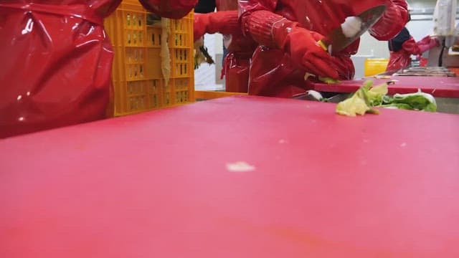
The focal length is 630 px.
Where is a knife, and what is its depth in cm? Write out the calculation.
Pixel: (351, 29)
Edge pixels: (323, 49), (385, 6)
Apparent size = √((385 - 323)² + (49 - 6)²) = 75 px
Real size ≈ 19.7 cm
Depth = focal length · real size / apparent size = 630 · 19.7 / 75 = 165.5 cm
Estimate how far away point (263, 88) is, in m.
2.024
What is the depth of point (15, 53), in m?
1.310
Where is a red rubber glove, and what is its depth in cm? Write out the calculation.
Pixel: (292, 42)
Edge pixels: (250, 15), (338, 74)
Apparent size = √((338 - 250)² + (74 - 15)²) = 106 px
Real size ≈ 29.4 cm
Depth = focal length · real size / apparent size = 630 · 29.4 / 106 = 174.7 cm
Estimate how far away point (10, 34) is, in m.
1.319
